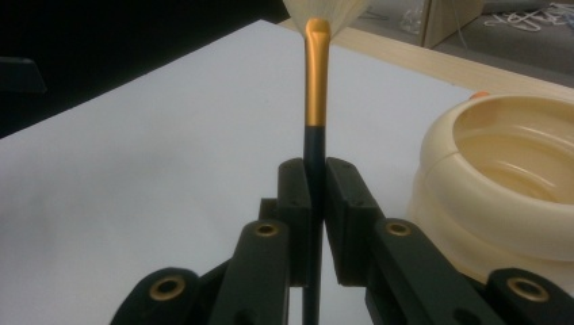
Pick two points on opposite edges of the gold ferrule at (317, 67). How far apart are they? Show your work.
True size: about 3.3 cm
Edge pixels: (317, 19), (317, 125)
Size in pixels = 125 - 19 = 106 px
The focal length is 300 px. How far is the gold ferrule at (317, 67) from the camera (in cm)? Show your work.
Depth = focal length * true size / size in pixels = 300 * 3.3 / 106 = 9.3 cm
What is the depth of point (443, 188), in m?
0.15
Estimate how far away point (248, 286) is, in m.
0.05
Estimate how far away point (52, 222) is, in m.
0.30
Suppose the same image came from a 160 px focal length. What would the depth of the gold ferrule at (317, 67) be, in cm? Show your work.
Depth = focal length * true size / size in pixels = 160 * 3.3 / 106 = 5.0 cm
